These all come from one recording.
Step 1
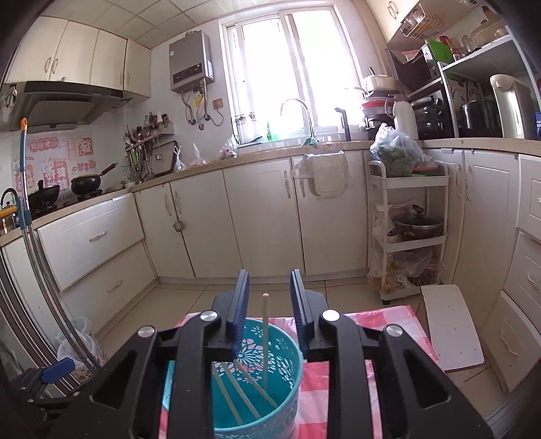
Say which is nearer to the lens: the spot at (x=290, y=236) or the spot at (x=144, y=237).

spot at (x=290, y=236)

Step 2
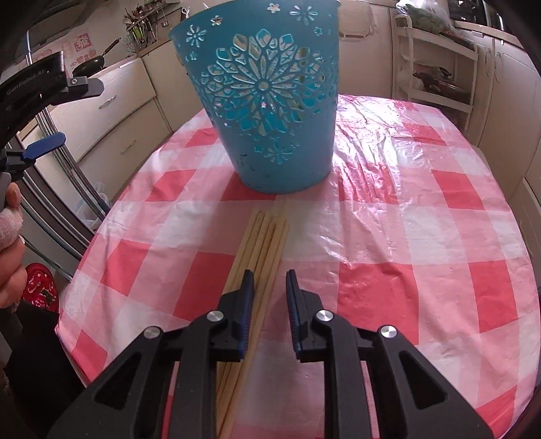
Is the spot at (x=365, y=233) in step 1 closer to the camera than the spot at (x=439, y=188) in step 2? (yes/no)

No

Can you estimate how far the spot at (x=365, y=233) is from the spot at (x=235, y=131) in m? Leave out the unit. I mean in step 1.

1.22

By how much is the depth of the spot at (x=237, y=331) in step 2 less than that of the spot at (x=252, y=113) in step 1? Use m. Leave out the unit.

1.43

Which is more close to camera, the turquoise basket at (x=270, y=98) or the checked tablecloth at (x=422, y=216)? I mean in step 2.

turquoise basket

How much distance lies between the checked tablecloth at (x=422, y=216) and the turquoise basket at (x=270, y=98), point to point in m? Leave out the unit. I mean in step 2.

0.15

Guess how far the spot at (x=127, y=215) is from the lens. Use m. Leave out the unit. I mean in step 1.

1.15

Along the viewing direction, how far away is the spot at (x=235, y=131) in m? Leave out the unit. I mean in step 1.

1.52

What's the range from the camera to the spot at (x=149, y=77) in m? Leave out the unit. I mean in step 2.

0.95

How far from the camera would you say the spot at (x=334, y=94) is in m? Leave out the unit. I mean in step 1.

1.36

